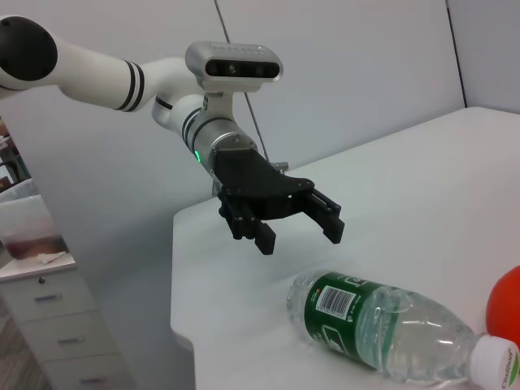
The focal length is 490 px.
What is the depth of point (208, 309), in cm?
54.1
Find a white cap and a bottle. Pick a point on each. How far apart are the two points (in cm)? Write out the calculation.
White cap: at (493, 359), depth ≈ 30.0 cm
Bottle: at (388, 328), depth ≈ 34.3 cm
Gap in the image plane ≈ 5.3 cm
Depth gap = 34.3 − 30.0 = 4.3 cm
Distance = √(gap in the image plane² + depth gap²) = √(5.3² + 4.3²) = 6.8 cm
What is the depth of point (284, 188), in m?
0.444
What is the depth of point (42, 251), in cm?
153.6
